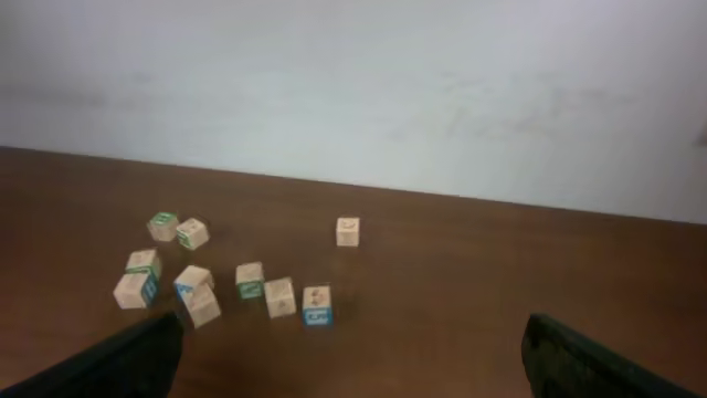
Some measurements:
Between point (87, 208) and point (199, 300), the one that comes first in depth is point (199, 300).
The distance from the camera to point (214, 147) is 27 inches.
Looking through the camera, point (651, 163) is about 20 inches away.
The distance separating point (199, 300) and point (214, 147) is roughly 14 inches.
